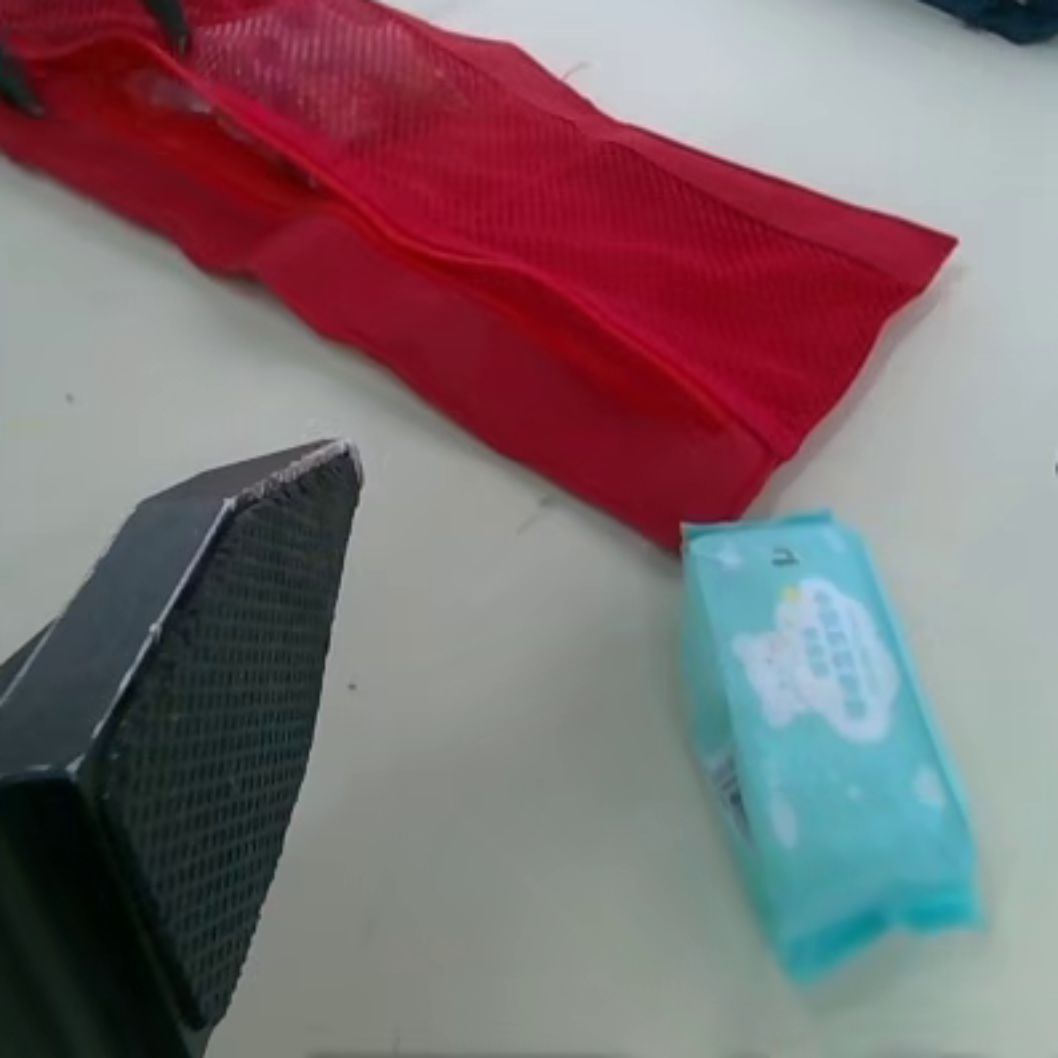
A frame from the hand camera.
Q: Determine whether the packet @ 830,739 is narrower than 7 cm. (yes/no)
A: yes
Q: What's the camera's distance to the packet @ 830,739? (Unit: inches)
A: 8.0 in from the camera.
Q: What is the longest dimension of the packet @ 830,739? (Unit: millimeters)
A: That's around 92 mm.
